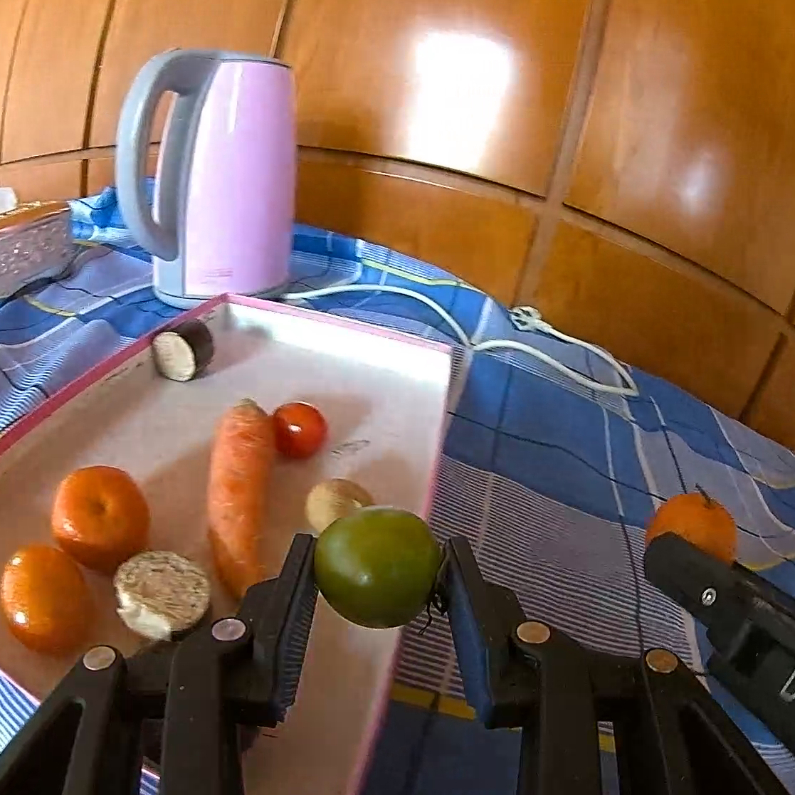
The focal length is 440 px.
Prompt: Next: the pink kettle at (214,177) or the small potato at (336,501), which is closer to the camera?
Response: the small potato

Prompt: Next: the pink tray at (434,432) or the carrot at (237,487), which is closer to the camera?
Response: the carrot

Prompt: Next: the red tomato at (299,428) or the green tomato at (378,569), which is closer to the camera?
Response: the green tomato

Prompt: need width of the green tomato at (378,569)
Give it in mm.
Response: 31 mm

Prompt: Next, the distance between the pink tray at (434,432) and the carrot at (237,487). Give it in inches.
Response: 4.1 in

